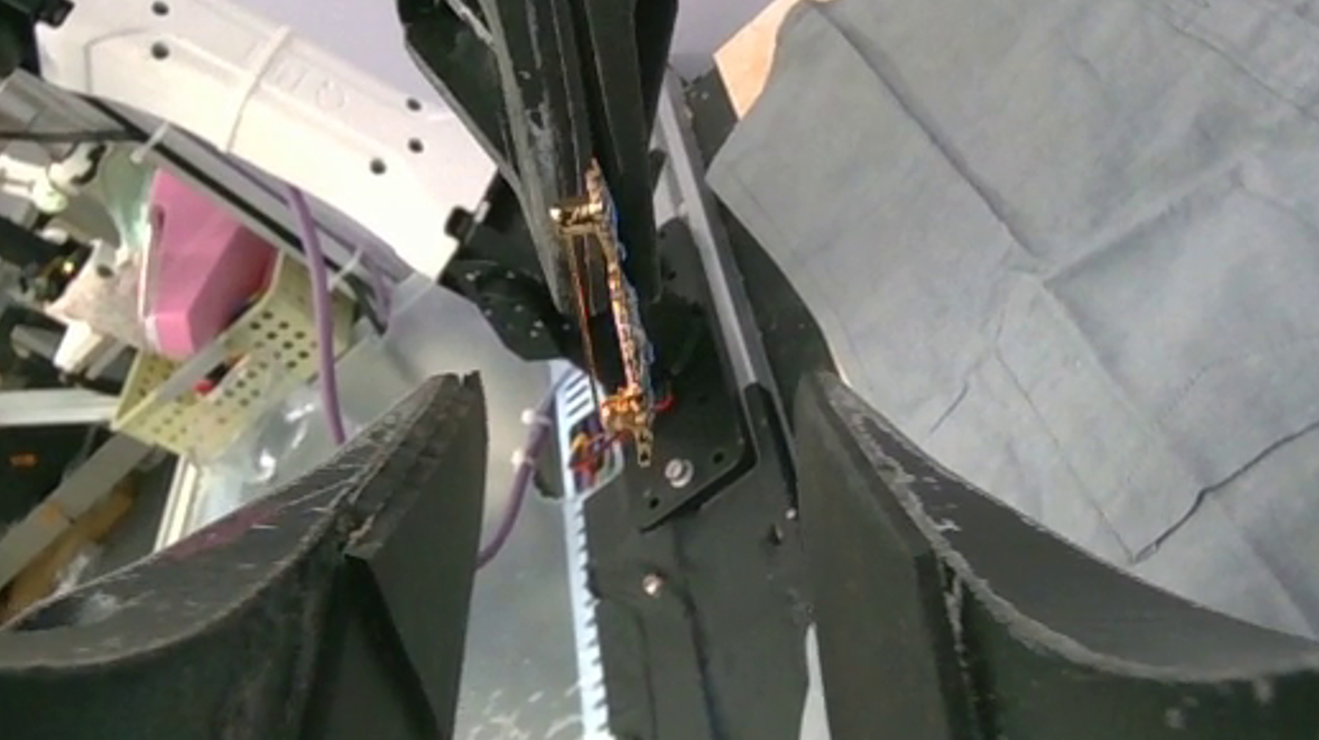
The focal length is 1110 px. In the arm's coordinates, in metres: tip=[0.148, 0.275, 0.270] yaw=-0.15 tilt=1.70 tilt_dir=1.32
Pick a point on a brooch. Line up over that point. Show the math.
Brooch: at (600, 302)
Where the gripper would land: below the picture
Error right in the picture ≈ 0.000 m
Error up in the picture ≈ 0.012 m
Picture right, in the arm's axes = (cos(yaw), sin(yaw)) = (cos(-0.15), sin(-0.15)) = (0.989, -0.149)
Picture up, in the arm's axes = (-sin(yaw), cos(yaw)) = (0.149, 0.989)
Move = error right * picture right + error up * picture up = 0.000 * (0.989, -0.149) + 0.012 * (0.149, 0.989) = (0.002, 0.012) m
Target = tip + move = (0.148, 0.275) + (0.002, 0.012) = (0.150, 0.287) m
Distance to move = sqrt(0.002^2 + 0.012^2) = 0.012 m
Lined up to begin with (within 0.02 m)? 0.012 < 0.02, so yes
